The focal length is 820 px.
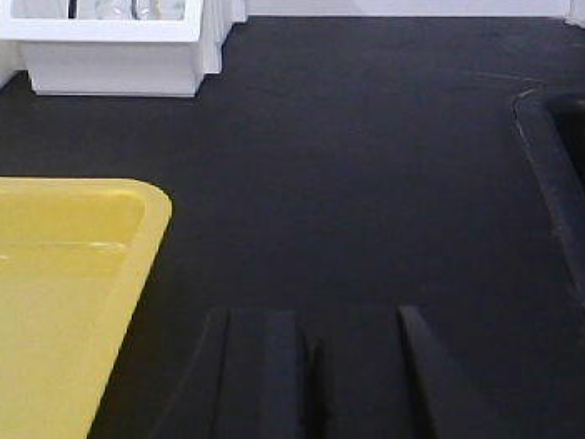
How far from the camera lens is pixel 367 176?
52.4 cm

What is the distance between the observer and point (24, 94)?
2.137ft

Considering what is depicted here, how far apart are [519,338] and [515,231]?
9.2cm

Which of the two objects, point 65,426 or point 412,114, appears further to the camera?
point 412,114

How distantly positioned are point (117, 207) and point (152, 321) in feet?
0.246

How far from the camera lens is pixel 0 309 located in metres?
0.414

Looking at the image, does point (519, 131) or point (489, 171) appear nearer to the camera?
point (489, 171)

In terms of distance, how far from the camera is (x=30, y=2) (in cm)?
63.3

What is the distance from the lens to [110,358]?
331 mm

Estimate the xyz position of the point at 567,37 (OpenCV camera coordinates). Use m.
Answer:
(0.249, -0.165, 0.733)

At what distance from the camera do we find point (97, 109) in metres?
0.623

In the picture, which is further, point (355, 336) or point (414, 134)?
point (414, 134)

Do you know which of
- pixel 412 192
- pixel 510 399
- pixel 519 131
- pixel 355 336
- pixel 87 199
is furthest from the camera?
pixel 519 131

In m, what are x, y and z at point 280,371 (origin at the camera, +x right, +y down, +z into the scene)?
(-0.001, 0.018, 0.098)

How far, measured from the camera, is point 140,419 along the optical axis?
35.1 cm

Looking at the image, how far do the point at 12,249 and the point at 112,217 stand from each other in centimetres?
5.8

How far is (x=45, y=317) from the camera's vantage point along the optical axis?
0.406 m

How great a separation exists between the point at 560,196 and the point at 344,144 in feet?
0.487

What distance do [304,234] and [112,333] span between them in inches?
5.98

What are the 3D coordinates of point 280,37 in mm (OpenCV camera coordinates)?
(-11, -169, 756)

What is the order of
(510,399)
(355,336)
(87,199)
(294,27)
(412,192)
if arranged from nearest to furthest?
(355,336), (510,399), (87,199), (412,192), (294,27)

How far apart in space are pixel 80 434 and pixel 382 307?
165mm

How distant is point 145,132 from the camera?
58.5 cm
